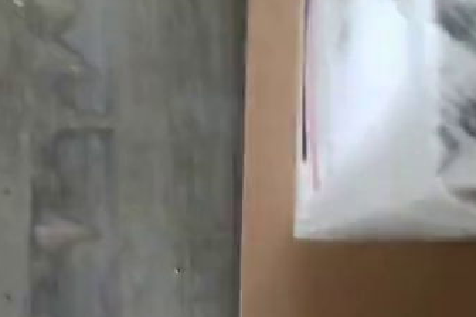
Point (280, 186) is 0.071 metres above the floor.
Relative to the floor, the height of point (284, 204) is 0.071 metres.
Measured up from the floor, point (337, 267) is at 0.070 metres.
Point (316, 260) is 0.070 metres above the floor.
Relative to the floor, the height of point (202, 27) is 0.000 metres.
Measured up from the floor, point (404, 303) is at 0.071 metres.
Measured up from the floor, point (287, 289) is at 0.070 metres.
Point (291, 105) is 0.072 metres above the floor.
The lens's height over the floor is 0.393 metres.
